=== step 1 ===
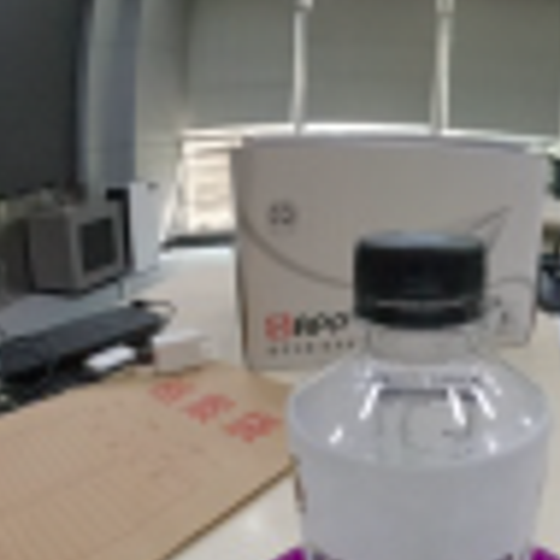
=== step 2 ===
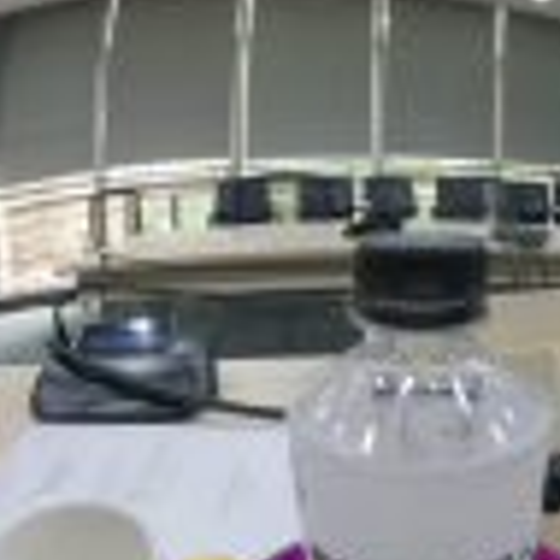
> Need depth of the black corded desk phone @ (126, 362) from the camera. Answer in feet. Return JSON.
{"result_ft": 1.7}
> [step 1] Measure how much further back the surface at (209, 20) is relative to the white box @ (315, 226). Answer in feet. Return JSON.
{"result_ft": 14.9}
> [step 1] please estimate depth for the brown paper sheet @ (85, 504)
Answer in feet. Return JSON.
{"result_ft": 1.0}
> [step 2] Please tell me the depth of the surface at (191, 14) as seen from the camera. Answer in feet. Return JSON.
{"result_ft": 15.2}
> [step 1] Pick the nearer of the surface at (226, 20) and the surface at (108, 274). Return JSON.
{"result": "surface at (108, 274)"}
